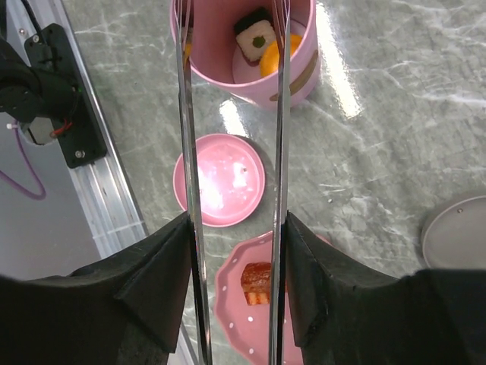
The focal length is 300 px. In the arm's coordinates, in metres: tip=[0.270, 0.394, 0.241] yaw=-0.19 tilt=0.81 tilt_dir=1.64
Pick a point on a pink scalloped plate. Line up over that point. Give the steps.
Pink scalloped plate: at (244, 322)
Going straight down, the gripper lands at: (294, 178)
Gap right in the image ≈ -0.063 m
Gap up in the image ≈ -0.193 m
Image right, in the arm's axes = (cos(yaw), sin(yaw)) = (cos(-0.19), sin(-0.19)) = (0.982, -0.189)
Image up, in the arm's axes = (-sin(yaw), cos(yaw)) = (0.189, 0.982)
Move = gap right × image right + gap up × image up = -0.063 × (0.982, -0.189) + (-0.193) × (0.189, 0.982) = (-0.098, -0.178) m
Target = tip + move = (0.270, 0.394) + (-0.098, -0.178) = (0.172, 0.216) m
Distance to move = √((-0.098)² + (-0.178)²) = 0.203 m
Already lined up (within 0.02 m)? 0.203 ≥ 0.02, so no
